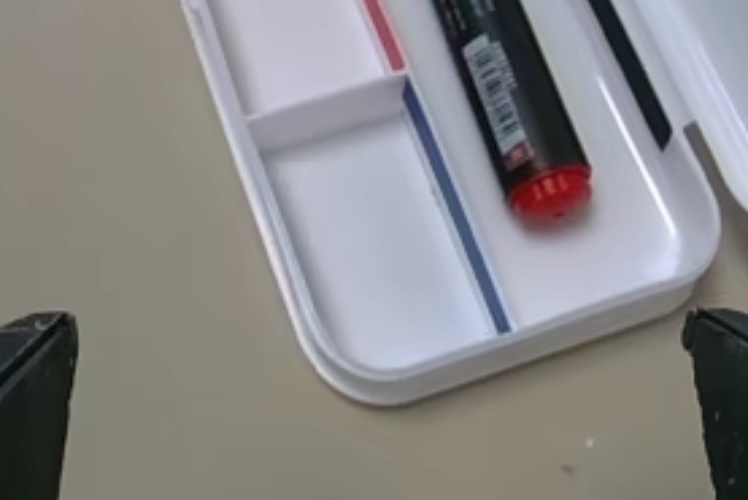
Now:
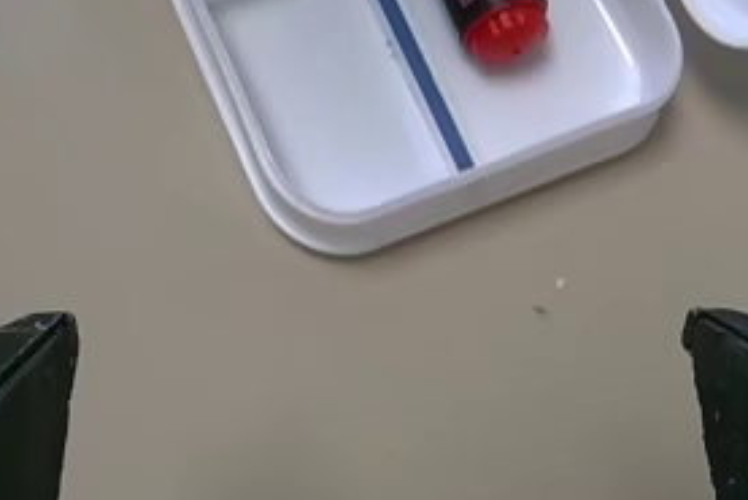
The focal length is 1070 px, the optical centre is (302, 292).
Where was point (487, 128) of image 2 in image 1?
[527, 289]
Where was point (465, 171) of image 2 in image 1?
[504, 334]
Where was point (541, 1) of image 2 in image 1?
[585, 167]
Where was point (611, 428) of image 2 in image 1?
out of view
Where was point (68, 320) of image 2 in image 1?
on the gripper
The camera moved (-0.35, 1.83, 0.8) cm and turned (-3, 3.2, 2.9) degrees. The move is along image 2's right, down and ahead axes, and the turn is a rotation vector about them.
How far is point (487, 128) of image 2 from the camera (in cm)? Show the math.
Same point in image 1: (527, 289)
Lens distortion: small
Without the rotation = (527, 289) rotated by (3, -3.2, -2.9) degrees = (464, 223)
Disparity in y = 223 - 128 = 95 px
Pixels from centre = 223 - 292 = -69 px
Depth = (focal length × move down - pixels from centre × move ahead) / disparity = (1070 × 1.83 - (-69) × 0.8) / 95 = (1958.1 - (-55.2)) / 95 = 2013.3 / 95 = 21.2 cm
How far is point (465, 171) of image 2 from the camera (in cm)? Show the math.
Same point in image 1: (504, 334)
Lens distortion: small
Without the rotation = (504, 334) rotated by (3, -3.2, -2.9) degrees = (443, 269)
Disparity in y = 269 - 171 = 98 px
Pixels from centre = 269 - 292 = -23 px
Depth = (focal length × move down - pixels from centre × move ahead) / disparity = (1070 × 1.83 - (-23) × 0.8) / 98 = (1958.1 - (-18.4)) / 98 = 1976.5 / 98 = 20.2 cm
